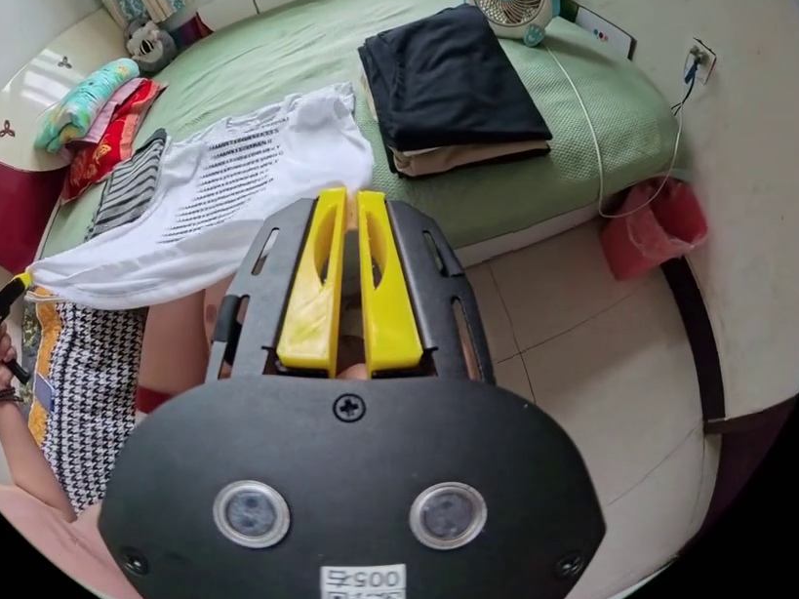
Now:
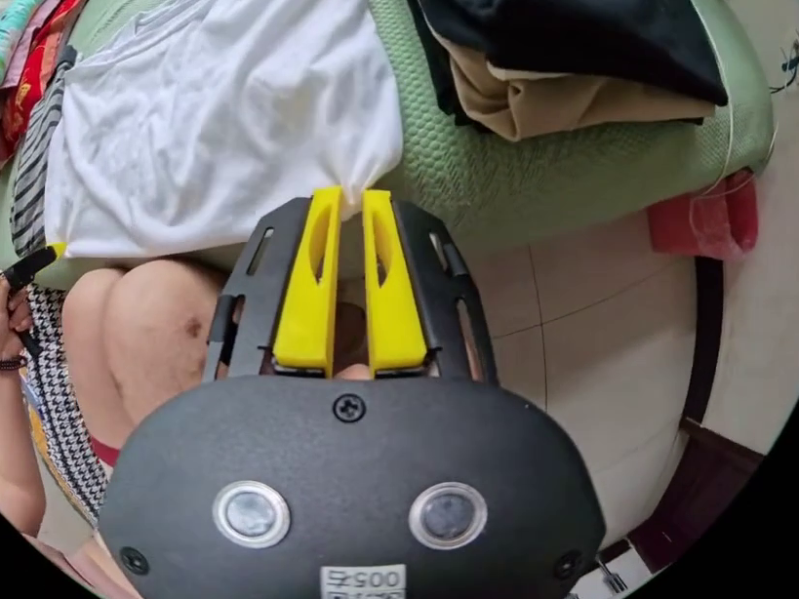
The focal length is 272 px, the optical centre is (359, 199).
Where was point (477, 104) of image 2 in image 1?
[401, 166]
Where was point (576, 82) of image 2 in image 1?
[434, 151]
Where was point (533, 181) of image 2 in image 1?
[439, 200]
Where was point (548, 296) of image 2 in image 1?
[521, 328]
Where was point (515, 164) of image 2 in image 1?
[428, 193]
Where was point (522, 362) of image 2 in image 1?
[508, 388]
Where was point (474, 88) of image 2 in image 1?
[400, 161]
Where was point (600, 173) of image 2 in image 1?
[477, 193]
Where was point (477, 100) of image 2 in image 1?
[401, 165]
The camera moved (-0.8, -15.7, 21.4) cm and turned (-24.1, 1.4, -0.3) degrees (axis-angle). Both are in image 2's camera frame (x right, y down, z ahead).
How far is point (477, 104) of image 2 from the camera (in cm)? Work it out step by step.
Same point in image 1: (401, 166)
Lens distortion: too large to triangulate
Estimated depth: about 12.8 cm
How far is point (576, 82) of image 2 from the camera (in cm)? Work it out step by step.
Same point in image 1: (434, 151)
Lens distortion: too large to triangulate
Estimated depth: about 10.1 cm
